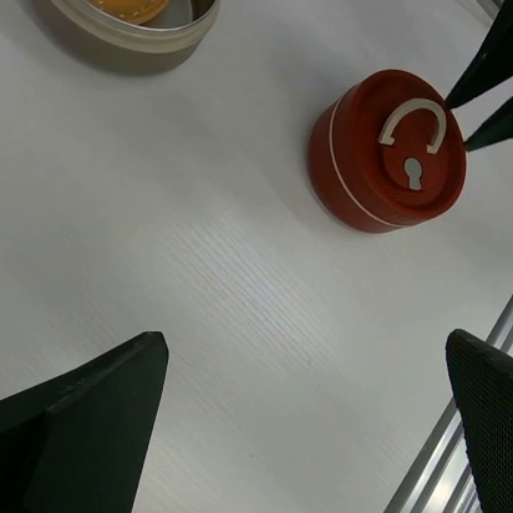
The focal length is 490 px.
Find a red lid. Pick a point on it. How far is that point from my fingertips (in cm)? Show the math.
Where the fingertips would meet: at (302, 343), depth ≈ 14.9 cm
Red lid: at (396, 158), depth ≈ 35.2 cm
Forward = object depth - fingertip depth = 35.2 - 14.9 = 20.3 cm
Right of the fingertips ≈ 7.0 cm
Down from the fingertips ≈ -10.8 cm
Straight-line distance = √(forward² + right² + down²) = √(20.3² + 7.0² + (-10.8)²) = 24.0 cm
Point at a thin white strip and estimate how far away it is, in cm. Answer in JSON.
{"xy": [349, 193], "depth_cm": 35.4}
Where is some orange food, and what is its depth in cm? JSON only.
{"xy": [136, 3], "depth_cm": 29.1}
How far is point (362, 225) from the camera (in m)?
0.383
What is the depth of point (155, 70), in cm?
31.8
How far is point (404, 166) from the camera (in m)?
0.354
